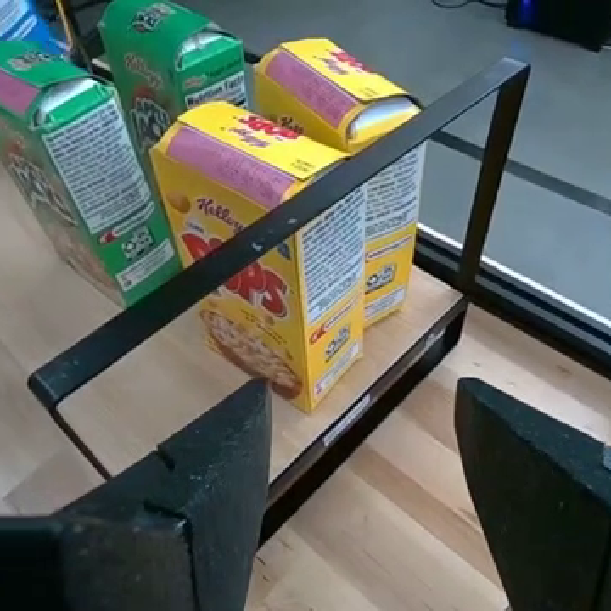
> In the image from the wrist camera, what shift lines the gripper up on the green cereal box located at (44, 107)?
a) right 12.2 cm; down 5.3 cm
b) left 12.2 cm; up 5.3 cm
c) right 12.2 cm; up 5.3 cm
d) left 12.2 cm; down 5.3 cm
b) left 12.2 cm; up 5.3 cm
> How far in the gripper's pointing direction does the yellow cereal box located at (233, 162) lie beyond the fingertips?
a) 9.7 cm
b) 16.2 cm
a) 9.7 cm
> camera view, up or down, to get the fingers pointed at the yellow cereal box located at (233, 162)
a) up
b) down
a) up
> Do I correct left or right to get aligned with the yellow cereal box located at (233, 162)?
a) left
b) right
a) left
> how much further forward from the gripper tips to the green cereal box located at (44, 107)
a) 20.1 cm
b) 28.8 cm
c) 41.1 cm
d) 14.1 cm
d) 14.1 cm
